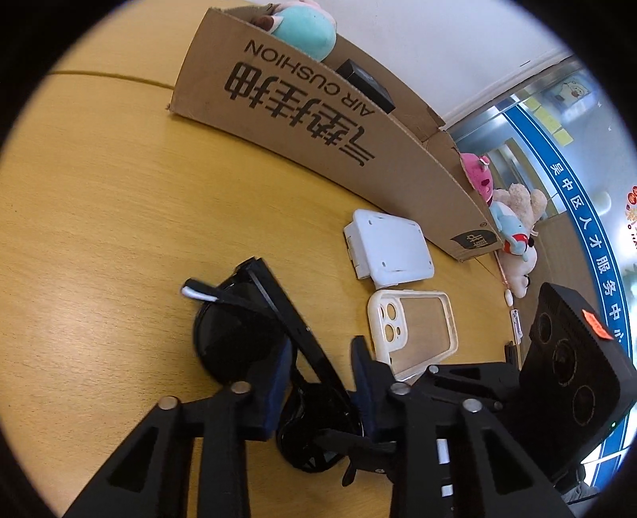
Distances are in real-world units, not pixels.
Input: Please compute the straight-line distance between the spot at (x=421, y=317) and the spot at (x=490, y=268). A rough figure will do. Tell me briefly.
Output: About 44 cm, straight-line.
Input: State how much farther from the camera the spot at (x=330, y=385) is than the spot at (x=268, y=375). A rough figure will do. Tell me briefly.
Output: by 3 cm
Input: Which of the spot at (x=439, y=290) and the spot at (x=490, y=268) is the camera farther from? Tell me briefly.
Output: Probably the spot at (x=490, y=268).
